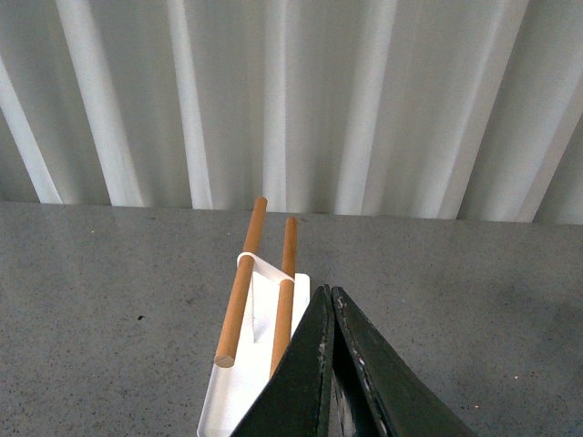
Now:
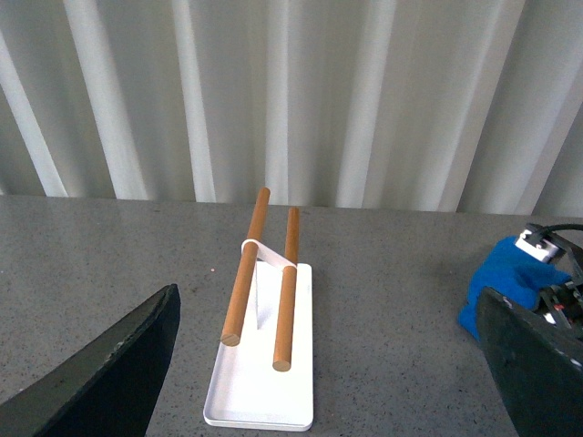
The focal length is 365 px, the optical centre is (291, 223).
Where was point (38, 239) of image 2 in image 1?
[31, 248]
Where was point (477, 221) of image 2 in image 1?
[478, 229]
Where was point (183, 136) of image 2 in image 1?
[179, 141]
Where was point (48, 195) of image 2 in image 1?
[42, 201]
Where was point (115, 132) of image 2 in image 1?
[109, 138]
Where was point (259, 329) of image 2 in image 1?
[255, 342]
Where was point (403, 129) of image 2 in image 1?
[402, 136]
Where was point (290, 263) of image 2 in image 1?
[287, 276]
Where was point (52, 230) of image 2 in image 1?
[45, 238]
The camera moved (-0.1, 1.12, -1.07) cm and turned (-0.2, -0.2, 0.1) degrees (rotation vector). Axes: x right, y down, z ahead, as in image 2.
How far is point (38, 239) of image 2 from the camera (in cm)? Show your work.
Same point in image 1: (31, 248)
Lens distortion: small
Without the rotation = (31, 248) rotated by (0.2, 0.2, -0.1) degrees = (33, 247)
Parallax in y = 247 - 239 = 8 px, too small to triangulate
Estimated depth: about 57.9 cm
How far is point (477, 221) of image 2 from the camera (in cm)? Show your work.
Same point in image 1: (478, 229)
Lens distortion: small
Without the rotation = (478, 229) rotated by (0.2, 0.2, -0.1) degrees = (480, 227)
Parallax in y = 227 - 221 = 6 px, too small to triangulate
Estimated depth: about 69.8 cm
